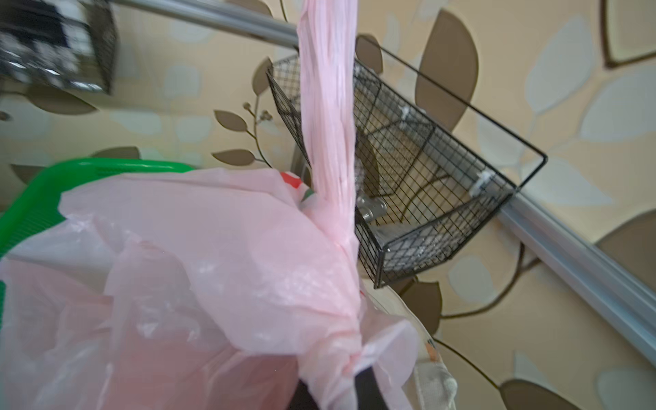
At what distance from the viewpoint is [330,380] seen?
0.204 feet

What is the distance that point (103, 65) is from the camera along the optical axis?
28.8cm

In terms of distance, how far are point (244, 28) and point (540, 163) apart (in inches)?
20.37

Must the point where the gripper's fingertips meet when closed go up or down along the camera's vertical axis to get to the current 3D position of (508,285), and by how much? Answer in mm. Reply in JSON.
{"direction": "down", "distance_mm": 44}

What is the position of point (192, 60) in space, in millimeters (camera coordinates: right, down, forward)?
(-290, -261, 461)

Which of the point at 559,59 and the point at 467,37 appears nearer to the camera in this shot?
the point at 559,59

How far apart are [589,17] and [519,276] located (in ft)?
0.773

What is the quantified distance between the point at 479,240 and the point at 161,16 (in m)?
0.608

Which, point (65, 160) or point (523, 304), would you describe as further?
point (65, 160)

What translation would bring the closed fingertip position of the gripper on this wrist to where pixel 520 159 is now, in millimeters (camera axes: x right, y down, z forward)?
(188, -89, 140)

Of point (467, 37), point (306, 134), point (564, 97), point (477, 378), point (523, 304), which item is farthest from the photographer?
point (477, 378)

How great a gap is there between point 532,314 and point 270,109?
0.619 metres

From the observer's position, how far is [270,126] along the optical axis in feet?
2.068

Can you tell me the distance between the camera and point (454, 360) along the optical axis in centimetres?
33.6

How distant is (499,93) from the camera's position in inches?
10.03

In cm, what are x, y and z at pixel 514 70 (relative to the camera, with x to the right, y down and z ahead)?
(18.7, -12.7, 24.2)

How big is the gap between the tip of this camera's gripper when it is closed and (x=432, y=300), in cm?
32.1

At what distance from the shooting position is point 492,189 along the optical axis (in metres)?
0.241

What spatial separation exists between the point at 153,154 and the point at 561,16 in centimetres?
72.6

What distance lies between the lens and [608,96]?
0.189 meters

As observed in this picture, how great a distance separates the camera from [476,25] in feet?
0.885

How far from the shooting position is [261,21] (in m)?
0.450

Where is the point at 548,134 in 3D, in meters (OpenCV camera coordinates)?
(0.205, -0.059, 0.222)

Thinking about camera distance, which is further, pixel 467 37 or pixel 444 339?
pixel 444 339

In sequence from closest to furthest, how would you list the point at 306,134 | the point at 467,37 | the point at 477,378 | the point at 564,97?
the point at 306,134
the point at 564,97
the point at 467,37
the point at 477,378

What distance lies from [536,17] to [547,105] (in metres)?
0.082

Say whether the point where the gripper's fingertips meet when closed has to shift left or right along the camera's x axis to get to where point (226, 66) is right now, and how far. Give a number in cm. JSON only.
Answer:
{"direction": "left", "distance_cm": 23.6}
